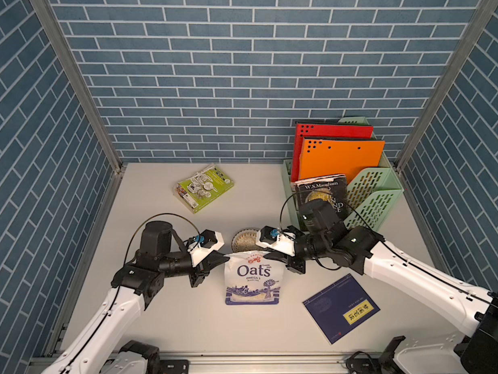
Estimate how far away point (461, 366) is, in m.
0.466
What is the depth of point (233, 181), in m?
1.166
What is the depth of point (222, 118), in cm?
109.9
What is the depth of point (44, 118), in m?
0.827
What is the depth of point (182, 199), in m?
1.091
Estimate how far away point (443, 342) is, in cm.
54.3
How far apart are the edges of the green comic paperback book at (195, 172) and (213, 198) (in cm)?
13.2
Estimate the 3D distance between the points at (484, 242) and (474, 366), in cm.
52.1
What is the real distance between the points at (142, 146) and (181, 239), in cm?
68.2
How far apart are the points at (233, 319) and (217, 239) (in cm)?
32.6
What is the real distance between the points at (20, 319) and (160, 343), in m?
0.345
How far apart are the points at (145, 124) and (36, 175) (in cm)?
42.8
